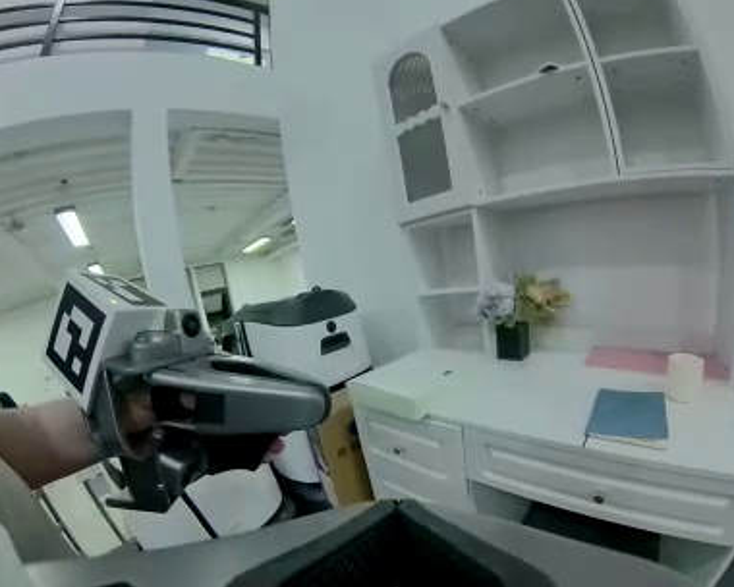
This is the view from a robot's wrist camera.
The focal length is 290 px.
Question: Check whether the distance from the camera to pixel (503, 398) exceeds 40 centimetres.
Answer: Yes.

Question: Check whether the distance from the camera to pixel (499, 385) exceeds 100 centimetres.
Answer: No.

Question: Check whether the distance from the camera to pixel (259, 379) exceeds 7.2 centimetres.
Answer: Yes.

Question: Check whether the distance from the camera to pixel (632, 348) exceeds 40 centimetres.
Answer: Yes.

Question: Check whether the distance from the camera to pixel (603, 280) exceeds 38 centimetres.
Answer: Yes.

